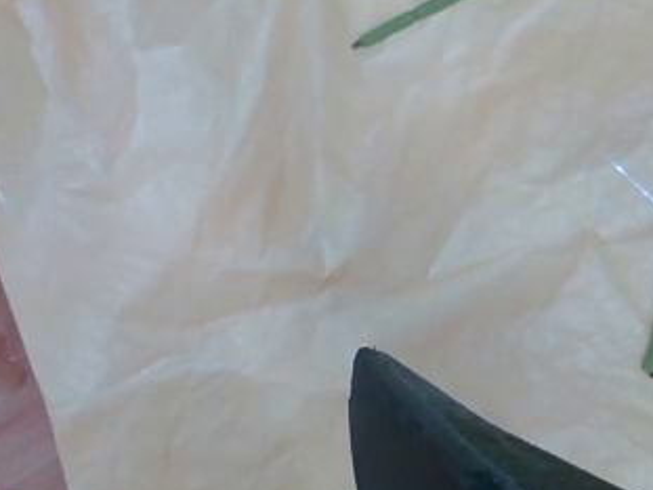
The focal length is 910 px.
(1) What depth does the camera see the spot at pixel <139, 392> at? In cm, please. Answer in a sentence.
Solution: The camera sees the spot at pixel <139, 392> at a depth of 34.8 cm.
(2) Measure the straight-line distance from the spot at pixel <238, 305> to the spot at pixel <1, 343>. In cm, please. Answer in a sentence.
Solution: A string stretched from the spot at pixel <238, 305> to the spot at pixel <1, 343> would measure 10.4 cm.
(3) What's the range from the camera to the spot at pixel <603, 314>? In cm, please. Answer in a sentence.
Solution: Relative to the camera, the spot at pixel <603, 314> sits at a depth of 32.4 cm.
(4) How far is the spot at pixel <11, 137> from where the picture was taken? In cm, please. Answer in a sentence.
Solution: From the viewpoint of this photo, the spot at pixel <11, 137> is 33.9 cm away.
